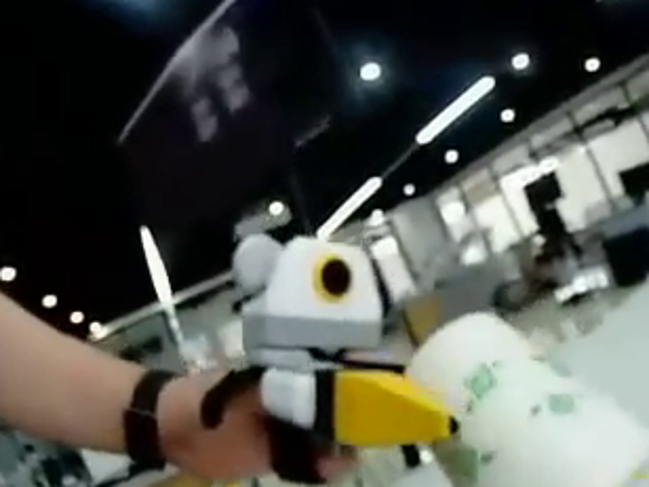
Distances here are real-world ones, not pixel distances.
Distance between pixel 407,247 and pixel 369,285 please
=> 5950 millimetres
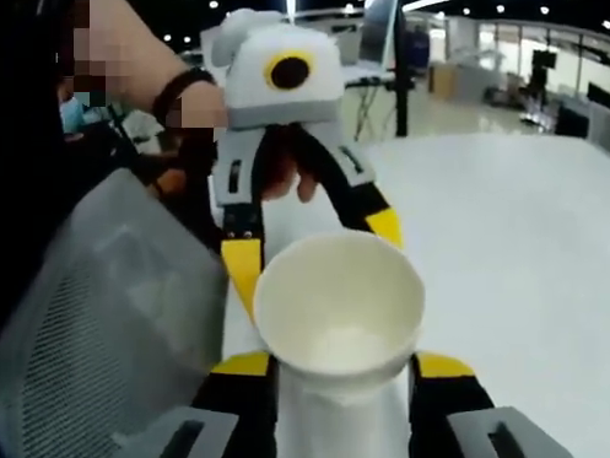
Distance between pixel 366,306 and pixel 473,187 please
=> 348 millimetres
